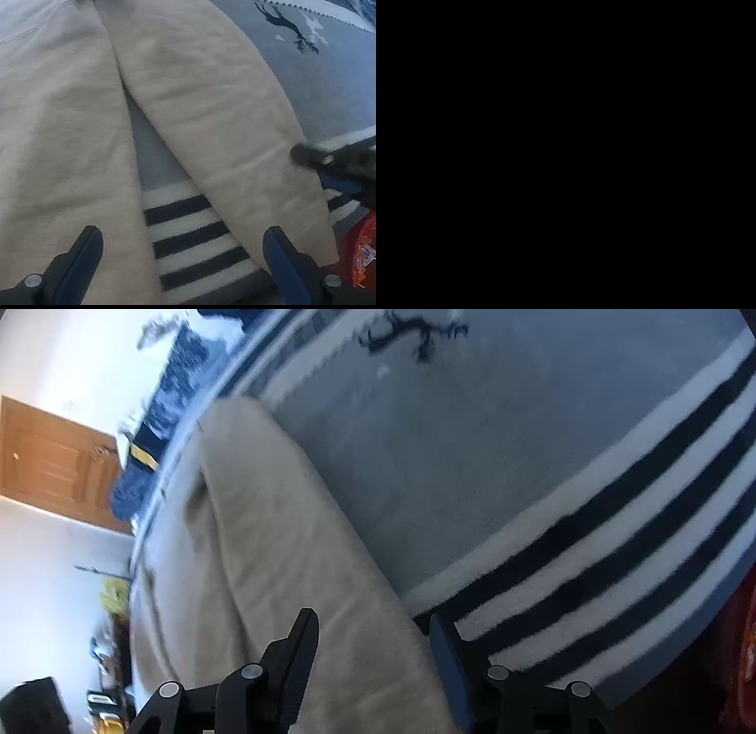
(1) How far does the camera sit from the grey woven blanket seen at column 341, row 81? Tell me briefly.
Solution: Maybe 25.0 centimeters.
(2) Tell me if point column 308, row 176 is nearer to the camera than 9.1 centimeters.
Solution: Nope.
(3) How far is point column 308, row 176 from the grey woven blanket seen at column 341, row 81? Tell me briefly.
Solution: Approximately 15.6 centimeters.
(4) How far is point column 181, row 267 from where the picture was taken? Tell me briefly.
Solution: Its depth is about 14.1 centimeters.
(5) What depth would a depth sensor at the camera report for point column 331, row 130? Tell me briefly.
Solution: Depth: 21.2 centimeters.
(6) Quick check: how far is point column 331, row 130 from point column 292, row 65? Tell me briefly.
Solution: Somewhere around 7.6 centimeters.
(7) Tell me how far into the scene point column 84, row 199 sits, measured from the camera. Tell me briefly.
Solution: Somewhere near 13.2 centimeters.
